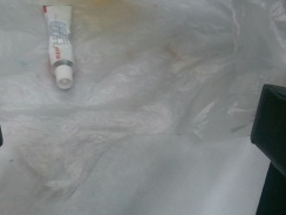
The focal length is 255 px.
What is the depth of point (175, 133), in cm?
20.5
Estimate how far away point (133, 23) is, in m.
0.29
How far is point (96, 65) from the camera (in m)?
0.24
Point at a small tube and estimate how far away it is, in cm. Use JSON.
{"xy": [60, 45], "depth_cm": 23.8}
